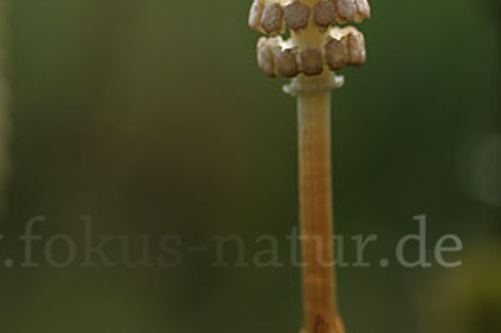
Q1. Tell me the distance between the camera and the horsetail plant @ (312, 64). Use cm. A rough figure will do.
A1. 11 centimetres

Q2. What's the camera's distance to the plant stem @ (327, 312), in cm? A rough figure will do.
A2. 11 centimetres

Q3. depth from camera for the ribbed stem @ (315, 206)
Use cm. A rough figure will do.
A3. 11 centimetres

Q4. Tell me the distance between the camera and the surface at (346, 22). Use cm. A rough figure will do.
A4. 11 centimetres

Q5. So how far away from us is the surface at (320, 288) in this picture, in cm? A rough figure will do.
A5. 11 centimetres

Q6. Range to the surface at (334, 32), in cm? A rough figure will do.
A6. 11 centimetres

